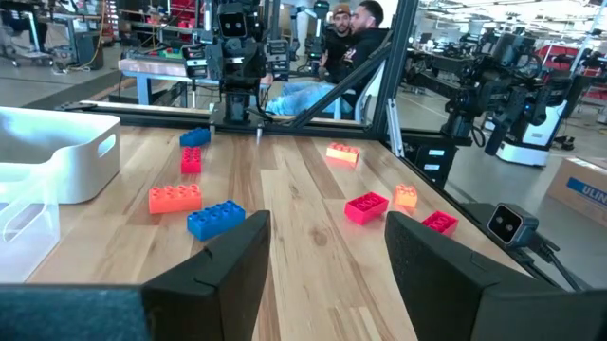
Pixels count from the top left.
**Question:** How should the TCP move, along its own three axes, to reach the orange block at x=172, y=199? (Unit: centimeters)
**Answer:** Left by 18 cm, down by 11 cm, forward by 27 cm

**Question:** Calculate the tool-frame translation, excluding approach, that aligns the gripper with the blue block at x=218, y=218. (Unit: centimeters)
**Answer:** Left by 12 cm, down by 12 cm

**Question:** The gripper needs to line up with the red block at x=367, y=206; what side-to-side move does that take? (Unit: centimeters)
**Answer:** Right by 8 cm

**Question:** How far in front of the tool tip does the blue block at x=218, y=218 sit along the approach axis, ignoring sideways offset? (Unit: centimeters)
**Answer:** Around 23 cm

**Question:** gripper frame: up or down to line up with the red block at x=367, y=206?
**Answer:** Down

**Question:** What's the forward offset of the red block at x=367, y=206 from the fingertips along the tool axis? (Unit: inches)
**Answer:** Around 12 in

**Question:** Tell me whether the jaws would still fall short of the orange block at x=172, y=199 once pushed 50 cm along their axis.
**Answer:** No

